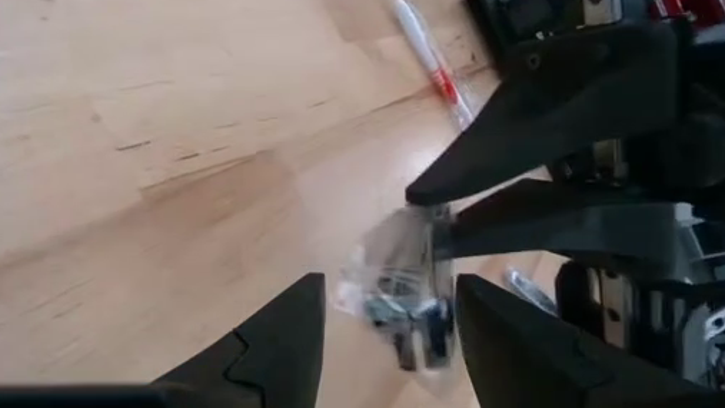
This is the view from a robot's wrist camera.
The image puts pixel x=559, y=238 at a depth of 146 millimetres.
distance from pixel x=27, y=269 to pixel x=346, y=10 is roughly 254 millimetres
The distance between the camera and pixel x=564, y=387 comes out to 62 millimetres.
Seen from the camera, of pixel x=229, y=50 and pixel x=348, y=70 the further one is pixel x=348, y=70.
